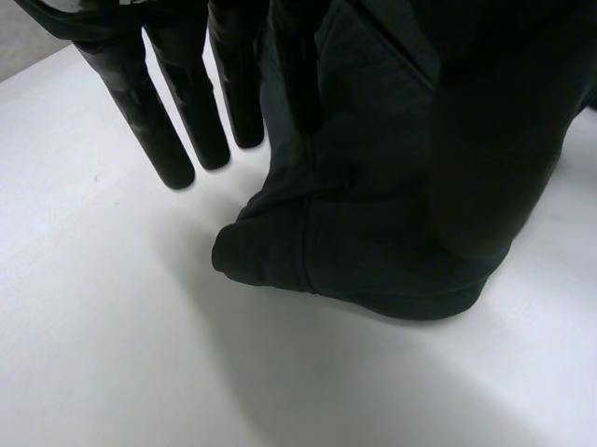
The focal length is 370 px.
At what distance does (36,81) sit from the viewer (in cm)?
53.9

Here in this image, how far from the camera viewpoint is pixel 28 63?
62.0cm

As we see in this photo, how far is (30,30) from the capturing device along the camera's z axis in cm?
60.4
